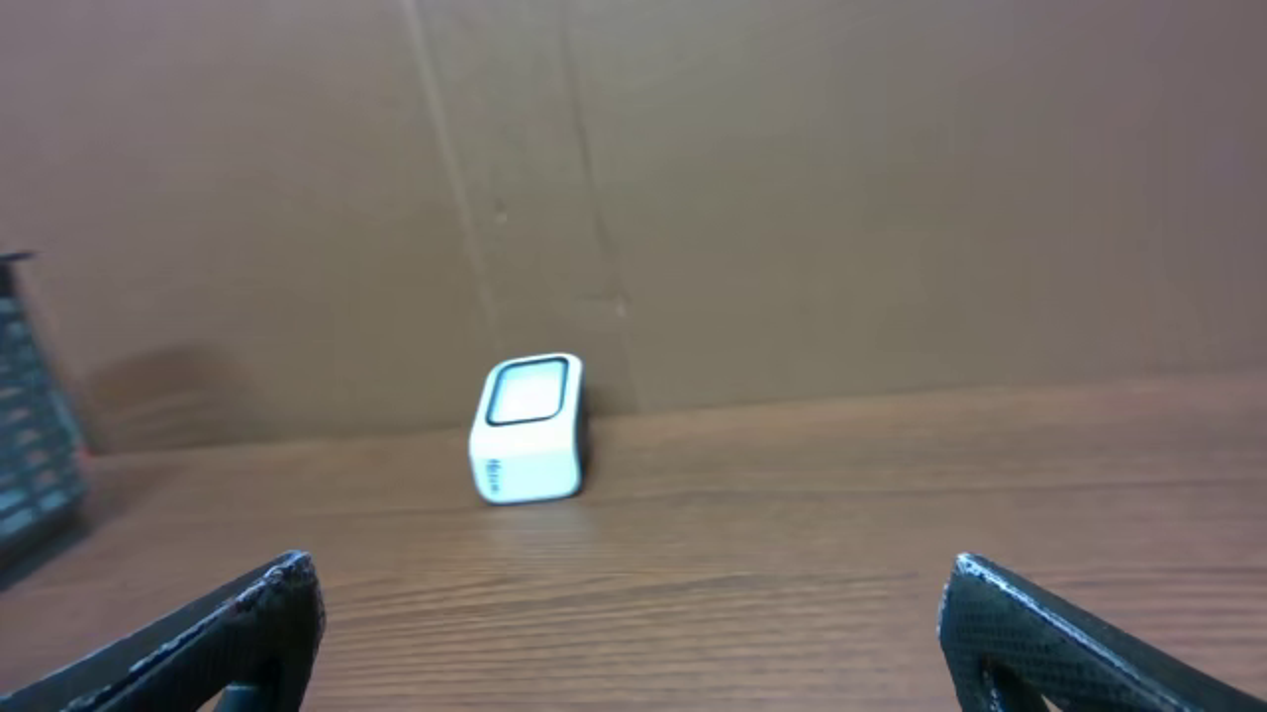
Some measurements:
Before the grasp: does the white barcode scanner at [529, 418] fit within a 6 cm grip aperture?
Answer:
nope
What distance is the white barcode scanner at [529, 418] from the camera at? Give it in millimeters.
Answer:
I'd say 551 mm.
